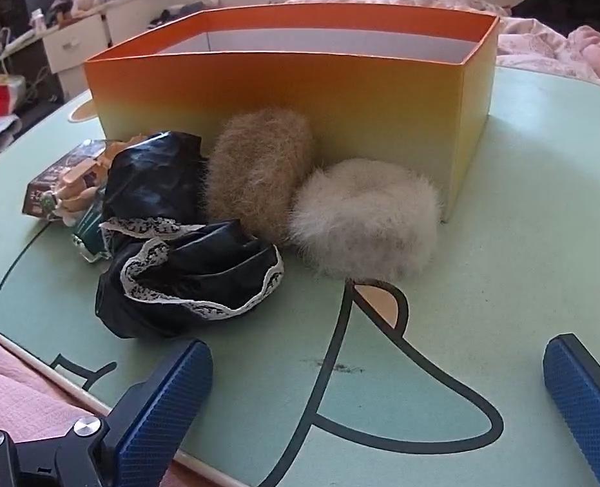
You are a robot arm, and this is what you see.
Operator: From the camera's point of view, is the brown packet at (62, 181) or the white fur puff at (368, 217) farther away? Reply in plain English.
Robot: The brown packet, by depth.
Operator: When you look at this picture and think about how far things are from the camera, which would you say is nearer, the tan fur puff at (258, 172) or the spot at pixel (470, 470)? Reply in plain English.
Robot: The spot at pixel (470, 470) is closer to the camera.
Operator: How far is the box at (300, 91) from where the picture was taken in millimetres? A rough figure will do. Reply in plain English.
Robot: 151 millimetres or so.
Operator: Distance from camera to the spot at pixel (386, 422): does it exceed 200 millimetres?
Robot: no
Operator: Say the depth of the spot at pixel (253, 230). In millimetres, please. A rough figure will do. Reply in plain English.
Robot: Somewhere near 138 millimetres.
